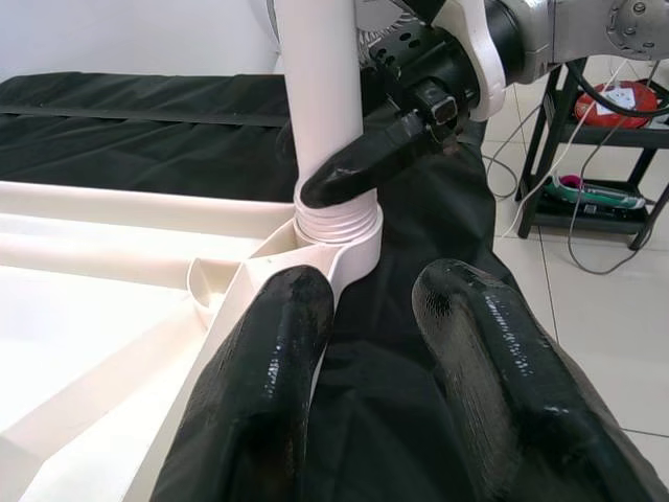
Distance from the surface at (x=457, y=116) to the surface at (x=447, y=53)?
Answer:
Somewhere around 3.0 cm.
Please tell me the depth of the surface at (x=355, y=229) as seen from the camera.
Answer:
It's 25.3 cm away.
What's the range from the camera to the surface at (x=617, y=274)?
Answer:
101.8 cm or so.
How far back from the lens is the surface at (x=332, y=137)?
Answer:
Close to 22.2 cm.
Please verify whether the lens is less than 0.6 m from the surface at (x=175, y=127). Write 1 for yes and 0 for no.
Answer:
1
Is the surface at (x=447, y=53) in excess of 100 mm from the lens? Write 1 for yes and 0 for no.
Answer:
1
